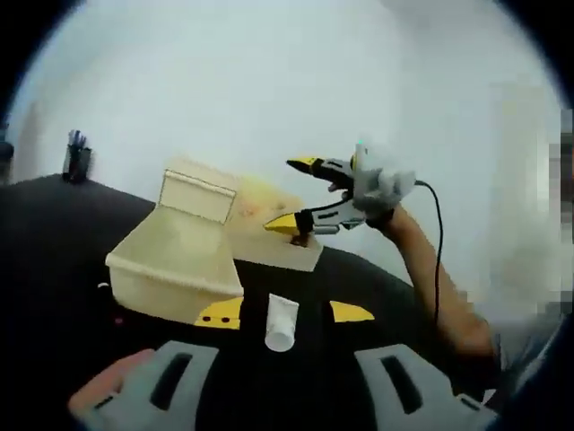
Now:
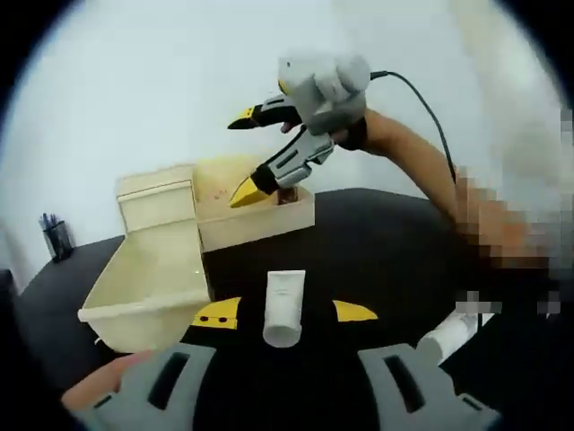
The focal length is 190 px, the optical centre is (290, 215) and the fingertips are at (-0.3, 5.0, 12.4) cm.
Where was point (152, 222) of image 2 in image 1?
[185, 207]
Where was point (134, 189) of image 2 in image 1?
[184, 172]
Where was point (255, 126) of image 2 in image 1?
[308, 172]
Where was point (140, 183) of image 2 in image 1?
[193, 171]
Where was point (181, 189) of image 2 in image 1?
[224, 196]
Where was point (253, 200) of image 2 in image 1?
[284, 231]
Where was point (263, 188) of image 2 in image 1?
[300, 227]
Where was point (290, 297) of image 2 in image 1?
[289, 316]
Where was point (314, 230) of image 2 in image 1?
[312, 275]
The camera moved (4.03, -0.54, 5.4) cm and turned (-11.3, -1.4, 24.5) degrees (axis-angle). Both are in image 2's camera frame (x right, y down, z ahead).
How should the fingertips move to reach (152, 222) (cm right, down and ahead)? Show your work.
Same point in image 1: (185, 207)
Lens distortion: too large to triangulate
Estimated depth ≈ 23.7 cm
Right of the camera ≈ -21.3 cm
Down from the camera ≈ 1.0 cm
From the fingertips = (right, down, depth) − fingertips = (-21.3, 1.0, 23.7) − (-0.3, 5.0, 12.4) = (-21.0, -4.0, 11.3) cm
If I closed now, would that point be between the fingertips? no
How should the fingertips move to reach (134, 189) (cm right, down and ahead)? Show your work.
Same point in image 1: (184, 172)
Lens distortion: too large to triangulate
Estimated depth ≈ 20.8 cm
Right of the camera ≈ -23.1 cm
Down from the camera ≈ -3.8 cm
From the fingertips = (right, down, depth) − fingertips = (-23.1, -3.8, 20.8) − (-0.3, 5.0, 12.4) = (-22.8, -8.8, 8.4) cm
If I closed now, would that point be between the fingertips? no
